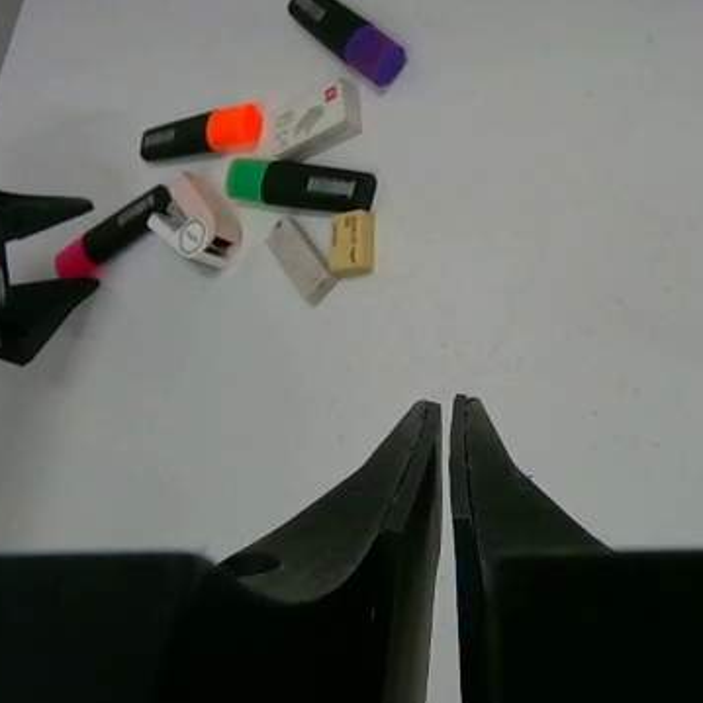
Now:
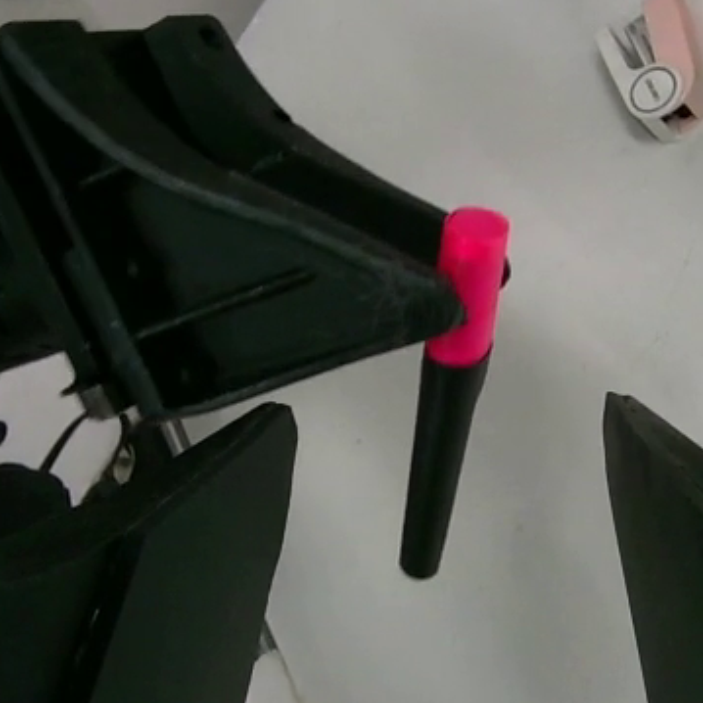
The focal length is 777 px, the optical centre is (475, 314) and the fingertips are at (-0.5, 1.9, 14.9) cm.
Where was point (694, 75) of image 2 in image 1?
[214, 216]
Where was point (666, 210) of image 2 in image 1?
[242, 309]
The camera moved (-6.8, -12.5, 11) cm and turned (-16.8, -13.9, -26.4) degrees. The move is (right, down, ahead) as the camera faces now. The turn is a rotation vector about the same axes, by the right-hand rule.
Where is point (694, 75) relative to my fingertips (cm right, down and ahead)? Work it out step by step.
Same point in image 1: (214, 216)
Lens distortion: small
With the camera's turn undone = (214, 216) rotated by (16.8, 13.9, 26.4) degrees = (518, -87)
Parallax in x = 518 - 694 = -176 px
Pixels from centre = 518 - 475 = 43 px
Depth = (focal length * move right - pixels from centre * move ahead) / parallax = (777 * (-6.8) - 43 * 11) / (-176) = (-5283.6 - 473) / (-176) = -5756.6 / (-176) = 32.7 cm
Right of the camera ≈ 9.3 cm
Down from the camera ≈ -10.2 cm
From the fingertips = (right, down, depth) - fingertips = (9.3, -10.2, 32.7) - (-0.5, 1.9, 14.9) = (9.8, -12.1, 17.8) cm
Between the fingers? no
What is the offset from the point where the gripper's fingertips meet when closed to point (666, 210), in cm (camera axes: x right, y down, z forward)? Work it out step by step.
Same point in image 1: (242, 309)
Lens distortion: small
With the camera's turn undone = (242, 309) rotated by (16.8, 13.9, 26.4) degrees = (504, 21)
Parallax in y = 21 - 210 = -189 px
Pixels from centre = 21 - 314 = -293 px
Depth = (focal length * move down - pixels from centre * move ahead) / parallax = (777 * (-12.5) - (-293) * 11) / (-189) = (-9712.5 - (-3223)) / (-189) = -6489.5 / (-189) = 34.3 cm
Right of the camera = (x - centre x) * depth / focal length = (666 - 475) * 34.3 / 777 = 8.4 cm
Down from the camera = (y - centre y) * depth / focal length = (210 - 314) * 34.3 / 777 = -4.6 cm
From the fingertips = (right, down, depth) - fingertips = (8.4, -4.6, 34.3) - (-0.5, 1.9, 14.9) = (8.9, -6.5, 19.4) cm
Between the fingers? no
